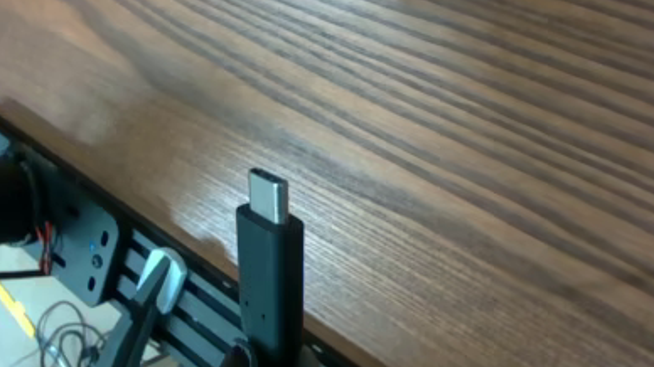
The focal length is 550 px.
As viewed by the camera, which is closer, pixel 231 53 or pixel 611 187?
pixel 611 187

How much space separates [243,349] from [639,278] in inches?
8.02

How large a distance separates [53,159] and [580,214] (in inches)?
13.58

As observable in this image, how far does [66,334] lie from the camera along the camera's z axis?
1561 millimetres

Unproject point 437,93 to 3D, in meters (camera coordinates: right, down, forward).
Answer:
(0.051, -0.043, 0.264)

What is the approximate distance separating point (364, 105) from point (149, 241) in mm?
159

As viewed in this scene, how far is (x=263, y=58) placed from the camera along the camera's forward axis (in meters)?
0.304

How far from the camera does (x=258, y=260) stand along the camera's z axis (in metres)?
0.084

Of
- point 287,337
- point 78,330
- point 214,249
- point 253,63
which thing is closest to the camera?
point 287,337

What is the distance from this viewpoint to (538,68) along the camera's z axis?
0.801 feet

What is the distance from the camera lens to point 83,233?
34.3 cm

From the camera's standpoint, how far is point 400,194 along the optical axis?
277 mm

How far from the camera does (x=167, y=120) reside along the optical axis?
13.36 inches

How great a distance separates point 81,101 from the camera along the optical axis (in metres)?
0.373

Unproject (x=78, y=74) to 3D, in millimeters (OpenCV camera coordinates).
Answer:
(-177, -78, 372)

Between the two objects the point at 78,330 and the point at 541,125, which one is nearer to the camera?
the point at 541,125

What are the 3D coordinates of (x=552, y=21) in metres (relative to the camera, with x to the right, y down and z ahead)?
(0.095, -0.069, 0.240)

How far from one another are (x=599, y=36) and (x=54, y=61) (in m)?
0.346

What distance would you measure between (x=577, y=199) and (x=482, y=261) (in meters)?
0.049

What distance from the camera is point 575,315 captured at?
0.814ft

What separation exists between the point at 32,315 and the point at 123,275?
5.081ft

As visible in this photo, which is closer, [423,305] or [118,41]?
[423,305]

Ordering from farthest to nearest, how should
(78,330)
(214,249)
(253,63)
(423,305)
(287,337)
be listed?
1. (78,330)
2. (214,249)
3. (253,63)
4. (423,305)
5. (287,337)
